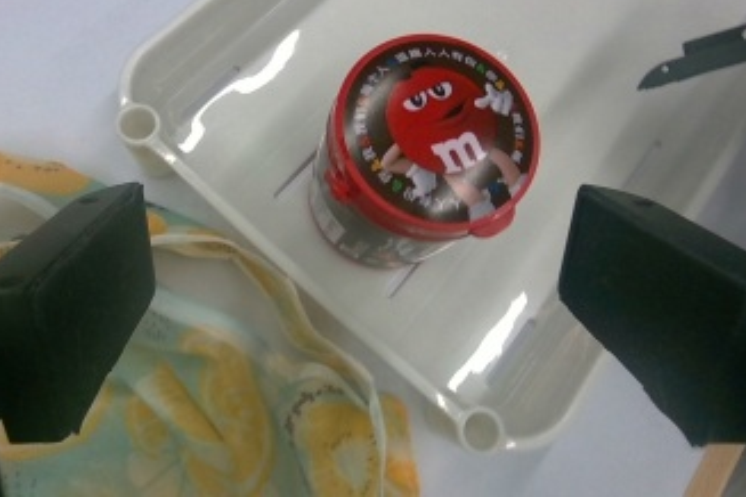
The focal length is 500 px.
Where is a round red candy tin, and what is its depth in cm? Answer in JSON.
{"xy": [425, 160], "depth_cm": 14.3}
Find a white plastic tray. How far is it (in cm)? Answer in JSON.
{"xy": [587, 14], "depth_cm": 26.3}
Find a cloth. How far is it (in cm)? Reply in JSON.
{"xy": [238, 411], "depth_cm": 15.7}
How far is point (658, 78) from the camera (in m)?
0.20
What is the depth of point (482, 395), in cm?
20.7
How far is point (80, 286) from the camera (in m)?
0.07
